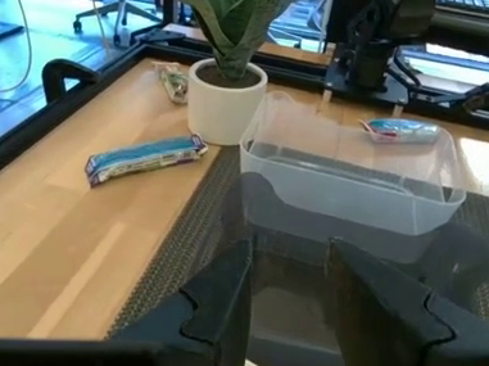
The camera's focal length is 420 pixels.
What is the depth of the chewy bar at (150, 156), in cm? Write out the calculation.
Physical size ~ 13.6 cm
Opposite edges: (86, 173), (204, 143)
Size in pixels = sqrt((204 - 86)**2 + (173 - 143)**2) = 122 px
Distance from the camera = focal length * physical size / size in pixels = 420 * 13.6 / 122 = 46.8 cm
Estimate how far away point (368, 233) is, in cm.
35.8
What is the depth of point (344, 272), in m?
0.088
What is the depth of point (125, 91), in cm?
60.4
